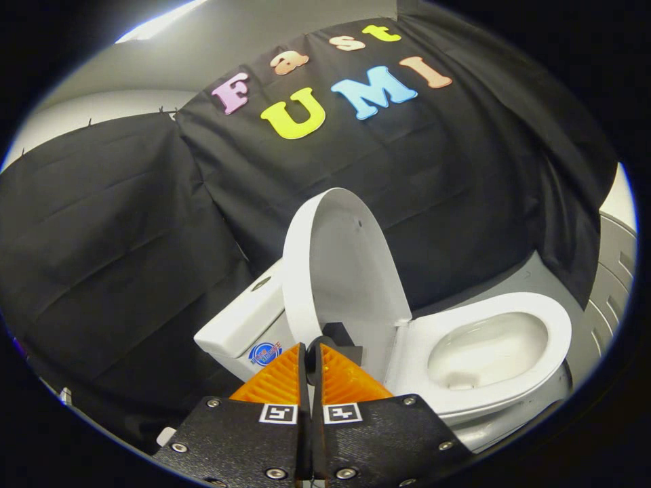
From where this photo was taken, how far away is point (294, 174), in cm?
Maybe 101.0 centimetres.

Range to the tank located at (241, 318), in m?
The camera is 0.281 metres from the tank located at (241, 318).

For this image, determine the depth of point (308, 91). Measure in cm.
Looks like 88.4 centimetres.

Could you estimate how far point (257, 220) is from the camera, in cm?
About 108.9 centimetres from the camera.

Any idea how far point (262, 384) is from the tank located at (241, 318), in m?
About 0.218 metres, straight-line.

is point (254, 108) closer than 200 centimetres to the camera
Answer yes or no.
Yes

